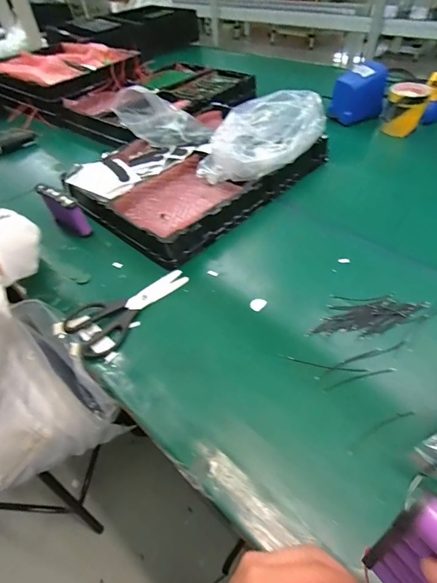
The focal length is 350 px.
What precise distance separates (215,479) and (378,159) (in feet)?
3.209

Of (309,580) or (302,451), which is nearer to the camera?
(309,580)

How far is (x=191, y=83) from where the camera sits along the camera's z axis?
1086 millimetres

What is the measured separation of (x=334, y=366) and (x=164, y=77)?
1.182 metres

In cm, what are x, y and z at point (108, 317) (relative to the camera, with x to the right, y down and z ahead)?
(-16.3, 3.9, 51.7)

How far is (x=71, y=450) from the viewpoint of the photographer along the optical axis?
24.38 inches

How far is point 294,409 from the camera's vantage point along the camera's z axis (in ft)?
1.361

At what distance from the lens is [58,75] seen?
1.073 metres

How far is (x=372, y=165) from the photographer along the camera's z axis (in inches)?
39.78

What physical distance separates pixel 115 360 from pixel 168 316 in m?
0.097

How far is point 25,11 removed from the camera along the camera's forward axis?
52.40 inches

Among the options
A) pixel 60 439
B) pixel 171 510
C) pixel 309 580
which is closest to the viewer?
pixel 309 580

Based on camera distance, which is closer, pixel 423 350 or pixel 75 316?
pixel 423 350

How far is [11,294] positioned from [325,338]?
463mm

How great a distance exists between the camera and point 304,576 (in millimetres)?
252

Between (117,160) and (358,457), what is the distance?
0.714m

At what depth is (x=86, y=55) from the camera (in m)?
1.264

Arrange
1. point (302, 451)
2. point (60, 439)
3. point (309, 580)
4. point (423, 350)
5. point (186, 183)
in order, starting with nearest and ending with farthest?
point (309, 580) → point (302, 451) → point (423, 350) → point (60, 439) → point (186, 183)

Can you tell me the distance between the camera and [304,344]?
46.8 cm

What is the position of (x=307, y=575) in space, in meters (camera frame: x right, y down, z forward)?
(0.065, 0.206, 0.253)

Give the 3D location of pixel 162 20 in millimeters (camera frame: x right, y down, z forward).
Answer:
(-249, -1200, 1541)

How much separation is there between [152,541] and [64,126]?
1.254m

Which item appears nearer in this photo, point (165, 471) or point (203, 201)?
point (203, 201)
